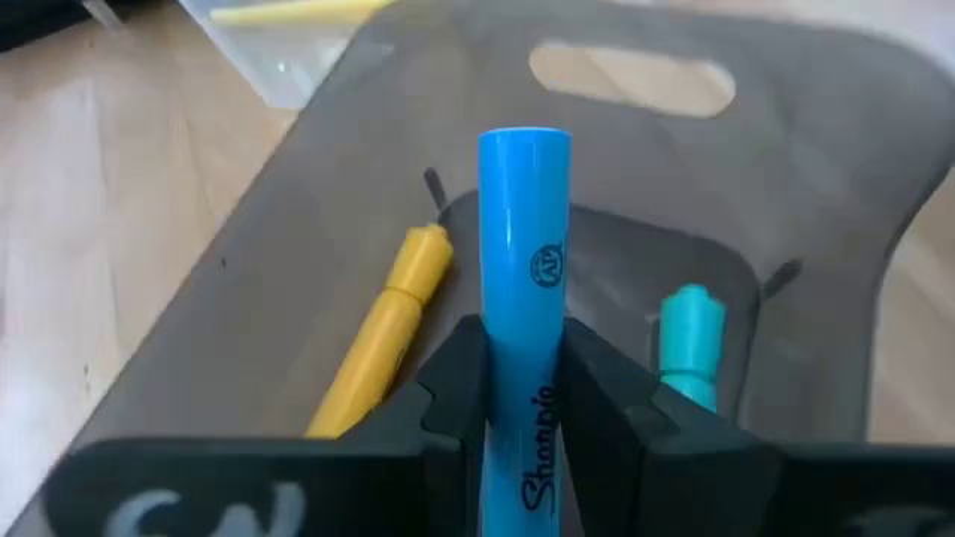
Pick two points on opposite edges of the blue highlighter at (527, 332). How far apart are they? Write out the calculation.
True size ≈ 1.4 cm
Edge pixels: (485, 331), (561, 333)
Size in pixels = sqrt((561 - 485)^2 + (333 - 331)^2) = 76 px
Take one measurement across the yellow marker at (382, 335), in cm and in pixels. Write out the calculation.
True size ≈ 1.7 cm
Edge pixels: (361, 324), (407, 348)
Size in pixels = sqrt((407 - 361)^2 + (348 - 324)^2) = 52 px
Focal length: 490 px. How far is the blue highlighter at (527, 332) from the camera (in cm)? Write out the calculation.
Depth = focal length * true size / size in pixels = 490 * 1.4 / 76 = 9.0 cm
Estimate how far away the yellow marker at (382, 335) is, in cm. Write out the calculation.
Depth = focal length * true size / size in pixels = 490 * 1.7 / 52 = 16.0 cm
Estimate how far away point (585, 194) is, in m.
0.183
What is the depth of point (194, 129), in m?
0.245
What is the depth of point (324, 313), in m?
0.155
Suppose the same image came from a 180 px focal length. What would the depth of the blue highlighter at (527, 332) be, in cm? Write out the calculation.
Depth = focal length * true size / size in pixels = 180 * 1.4 / 76 = 3.3 cm
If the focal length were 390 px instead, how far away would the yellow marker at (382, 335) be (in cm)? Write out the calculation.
Depth = focal length * true size / size in pixels = 390 * 1.7 / 52 = 12.8 cm
